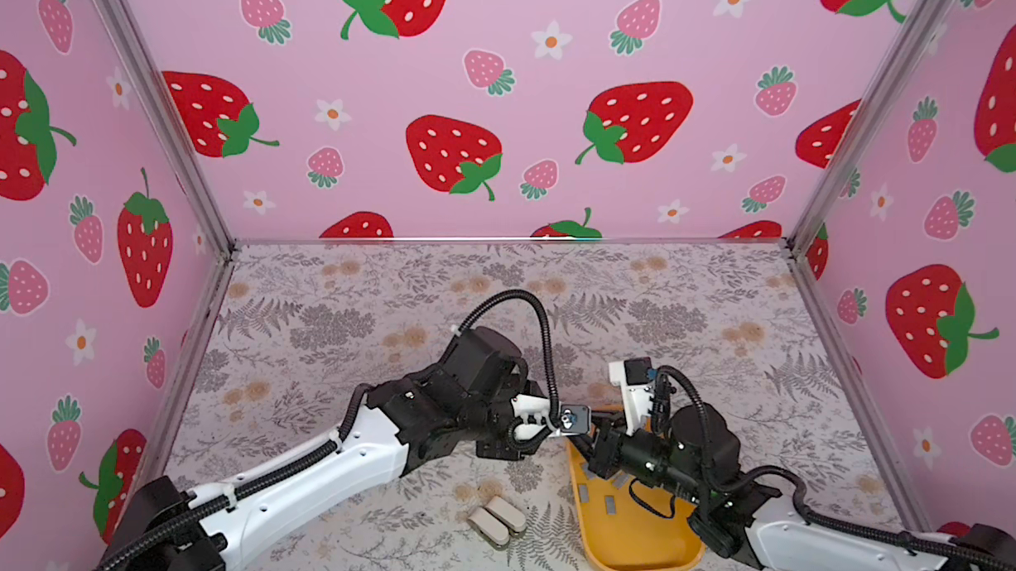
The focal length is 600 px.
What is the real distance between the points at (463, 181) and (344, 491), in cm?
76.0
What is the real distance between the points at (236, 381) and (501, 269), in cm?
52.8
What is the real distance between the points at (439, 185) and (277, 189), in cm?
31.4
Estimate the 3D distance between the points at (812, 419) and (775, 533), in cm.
47.0
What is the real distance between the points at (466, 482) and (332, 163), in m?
0.630
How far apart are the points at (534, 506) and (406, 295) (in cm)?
46.7
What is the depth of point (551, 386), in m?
0.642
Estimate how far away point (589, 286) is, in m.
1.171
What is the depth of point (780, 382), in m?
1.029
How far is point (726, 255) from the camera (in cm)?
122.3
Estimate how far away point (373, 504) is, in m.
0.899
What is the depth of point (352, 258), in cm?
122.0
